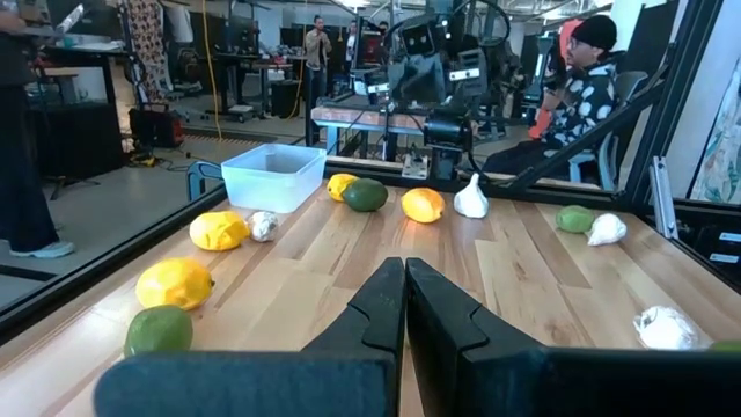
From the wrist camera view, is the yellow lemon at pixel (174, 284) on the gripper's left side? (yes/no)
yes
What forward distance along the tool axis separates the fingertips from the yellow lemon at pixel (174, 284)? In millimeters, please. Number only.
196
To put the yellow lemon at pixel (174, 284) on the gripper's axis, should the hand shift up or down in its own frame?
down
